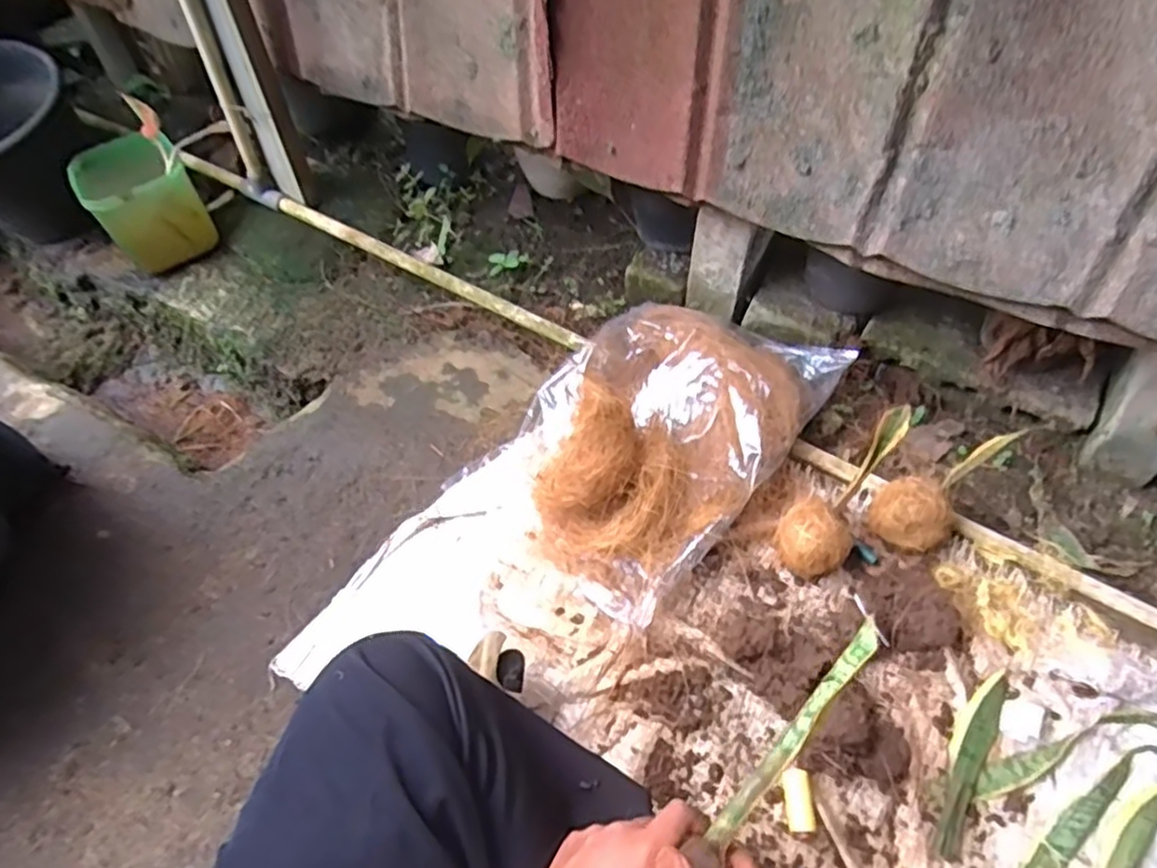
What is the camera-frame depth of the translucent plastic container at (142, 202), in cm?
117.8
